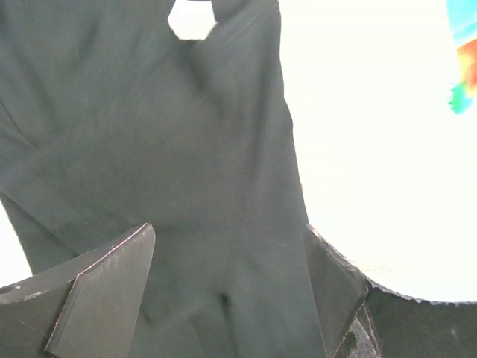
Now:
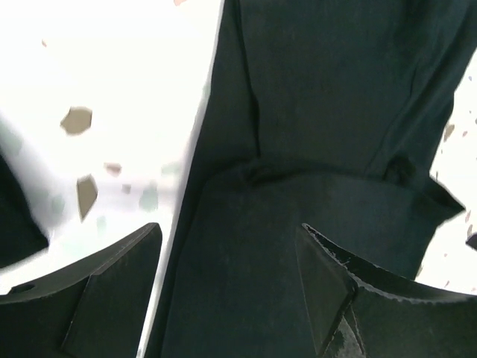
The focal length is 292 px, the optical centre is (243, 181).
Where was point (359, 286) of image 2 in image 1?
on the gripper
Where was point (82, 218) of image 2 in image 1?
out of view
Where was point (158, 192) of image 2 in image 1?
out of view
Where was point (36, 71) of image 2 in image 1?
out of view
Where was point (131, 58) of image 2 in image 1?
out of view
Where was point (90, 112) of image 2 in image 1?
out of view
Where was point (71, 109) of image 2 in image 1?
out of view
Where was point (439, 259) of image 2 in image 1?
[359, 235]
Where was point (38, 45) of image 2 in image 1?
out of view
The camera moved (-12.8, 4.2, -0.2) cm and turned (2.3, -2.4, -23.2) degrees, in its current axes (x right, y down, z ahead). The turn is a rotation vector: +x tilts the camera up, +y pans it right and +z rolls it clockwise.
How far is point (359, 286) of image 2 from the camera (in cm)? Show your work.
Match in image 1: it moves with the camera, so can't triangulate
Estimated depth: about 7.3 cm
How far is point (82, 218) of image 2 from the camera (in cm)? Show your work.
Match in image 1: out of view, so can't triangulate
Estimated depth: about 17.7 cm
